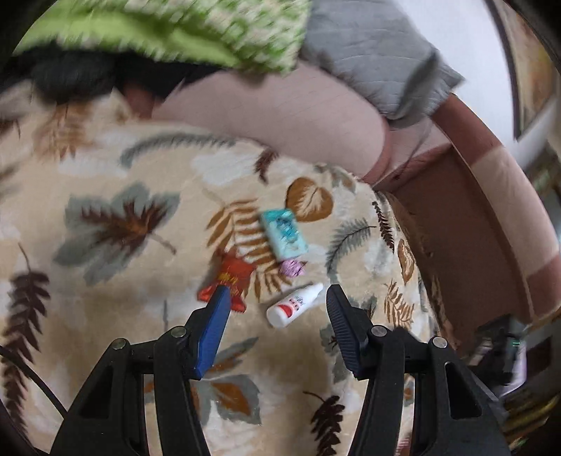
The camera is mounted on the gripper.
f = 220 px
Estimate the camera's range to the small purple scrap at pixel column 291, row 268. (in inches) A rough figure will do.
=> 12 in
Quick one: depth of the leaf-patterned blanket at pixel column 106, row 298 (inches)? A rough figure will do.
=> 6 in
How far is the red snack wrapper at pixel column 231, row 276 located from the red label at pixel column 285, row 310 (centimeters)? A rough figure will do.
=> 8 cm
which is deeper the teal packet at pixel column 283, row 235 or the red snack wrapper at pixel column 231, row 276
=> The teal packet
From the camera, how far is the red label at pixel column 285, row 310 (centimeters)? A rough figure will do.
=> 24 cm
